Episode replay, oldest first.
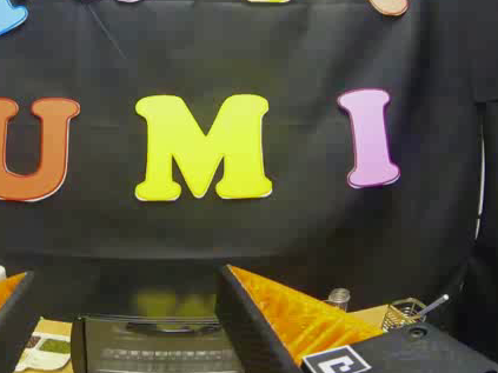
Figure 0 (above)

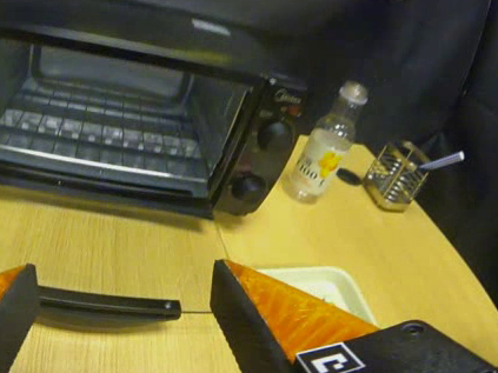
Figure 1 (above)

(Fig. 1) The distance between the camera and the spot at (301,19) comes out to 680 millimeters.
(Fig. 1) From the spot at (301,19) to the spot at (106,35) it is 529 millimeters.
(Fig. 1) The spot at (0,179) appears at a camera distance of 325 millimeters.
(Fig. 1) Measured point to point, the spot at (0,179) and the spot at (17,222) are 59 millimeters apart.
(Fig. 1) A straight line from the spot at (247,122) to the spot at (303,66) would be 462 millimeters long.
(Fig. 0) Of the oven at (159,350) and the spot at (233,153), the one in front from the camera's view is the oven at (159,350).
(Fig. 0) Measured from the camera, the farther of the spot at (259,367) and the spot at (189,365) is the spot at (189,365).
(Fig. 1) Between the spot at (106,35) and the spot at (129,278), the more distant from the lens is the spot at (129,278).
